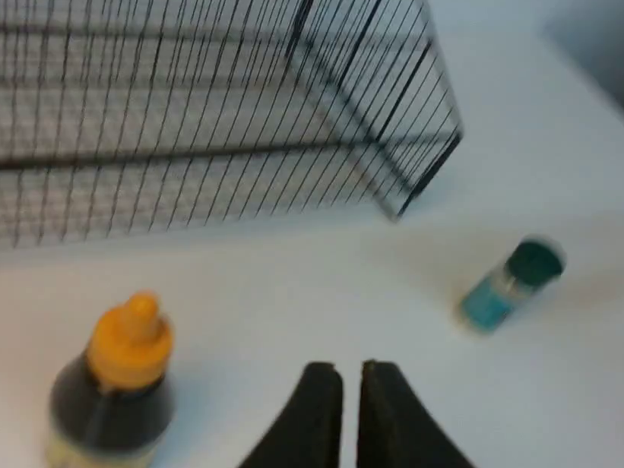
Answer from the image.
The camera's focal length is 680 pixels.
Q: Determine whether the spot at <574, 99> is positioned at a distance of less than 200cm from the camera.
[1] Yes
[2] No
A: [1]
Q: Determine whether the spot at <223, 3> is positioned at a distance of less than 100cm from the camera.
[1] Yes
[2] No
A: [1]
Q: Determine whether the spot at <321, 23> is positioned at a distance of less than 40cm from the camera.
[1] No
[2] Yes
A: [1]
Q: Determine whether the spot at <194, 309> is positioned at a distance of less than 40cm from the camera.
[1] Yes
[2] No
A: [2]
Q: Determine whether the spot at <93, 305> is positioned at a distance of less than 30cm from the camera.
[1] No
[2] Yes
A: [1]
Q: Determine whether the spot at <426, 321> is positioned at a distance of less than 100cm from the camera.
[1] No
[2] Yes
A: [2]
Q: distance camera the spot at <602, 118>
[1] 47.2cm
[2] 101.2cm
A: [2]
